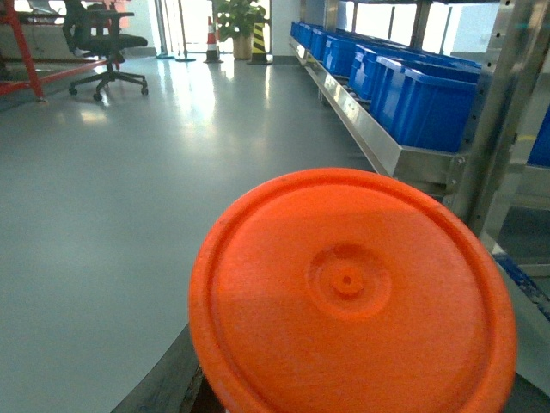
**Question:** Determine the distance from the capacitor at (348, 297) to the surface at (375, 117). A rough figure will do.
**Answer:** Somewhere around 103 centimeters.

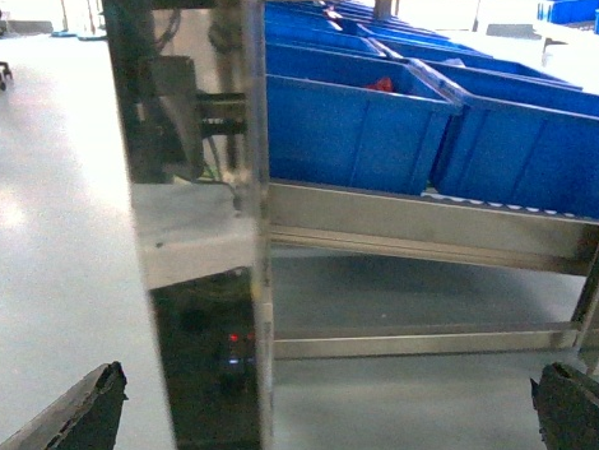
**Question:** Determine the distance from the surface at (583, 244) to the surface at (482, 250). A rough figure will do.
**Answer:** Somewhere around 18 centimeters.

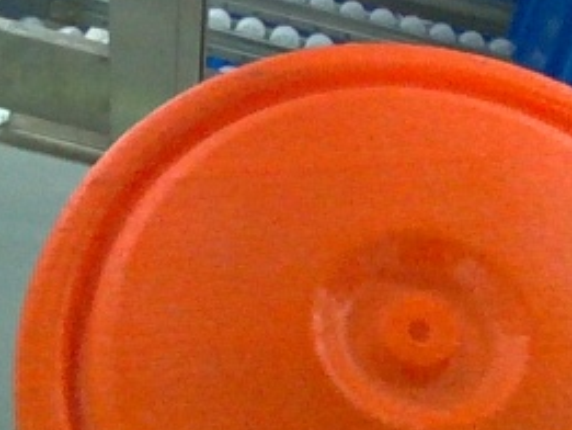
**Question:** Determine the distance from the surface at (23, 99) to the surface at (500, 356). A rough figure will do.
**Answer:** Somewhere around 68 centimeters.

